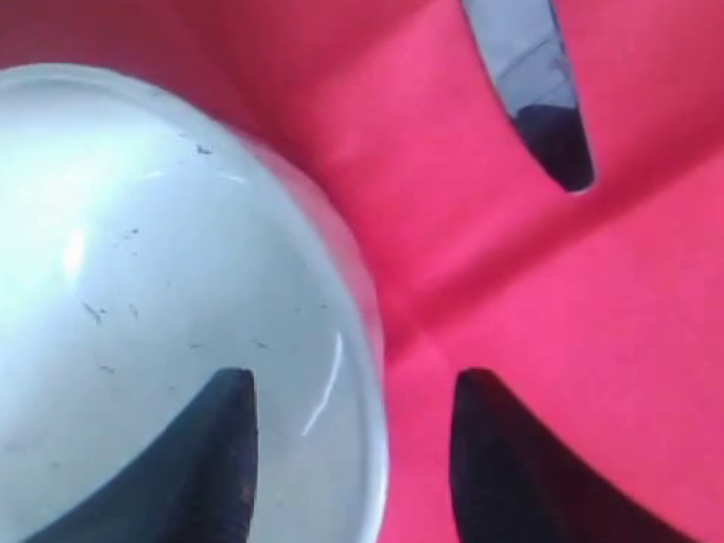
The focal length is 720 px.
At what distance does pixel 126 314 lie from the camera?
7.71 inches

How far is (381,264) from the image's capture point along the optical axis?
0.551 ft

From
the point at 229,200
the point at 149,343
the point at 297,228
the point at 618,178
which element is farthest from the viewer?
the point at 149,343

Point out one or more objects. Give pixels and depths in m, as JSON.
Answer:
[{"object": "pale speckled bowl", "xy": [104, 321], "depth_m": 0.197}, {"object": "metal knife", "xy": [514, 32], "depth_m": 0.142}]

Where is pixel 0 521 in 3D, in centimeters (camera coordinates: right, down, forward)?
(-8.6, 5.9, 17.6)

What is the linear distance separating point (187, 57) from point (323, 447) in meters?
0.098

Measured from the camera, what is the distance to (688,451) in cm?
15.5

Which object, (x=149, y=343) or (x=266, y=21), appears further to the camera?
(x=149, y=343)

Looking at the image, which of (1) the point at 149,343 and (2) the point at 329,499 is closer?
(2) the point at 329,499

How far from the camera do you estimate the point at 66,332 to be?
0.643 feet

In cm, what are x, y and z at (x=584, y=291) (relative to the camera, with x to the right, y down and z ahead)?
(4.6, 0.4, 15.2)

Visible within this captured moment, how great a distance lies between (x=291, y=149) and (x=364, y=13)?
0.036 metres

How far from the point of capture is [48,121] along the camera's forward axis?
0.509 ft

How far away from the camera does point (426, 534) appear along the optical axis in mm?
186

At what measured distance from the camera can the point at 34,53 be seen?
18.8 centimetres

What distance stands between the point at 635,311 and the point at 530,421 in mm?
61

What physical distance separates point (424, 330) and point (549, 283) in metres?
0.031

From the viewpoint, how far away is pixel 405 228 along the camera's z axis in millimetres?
163
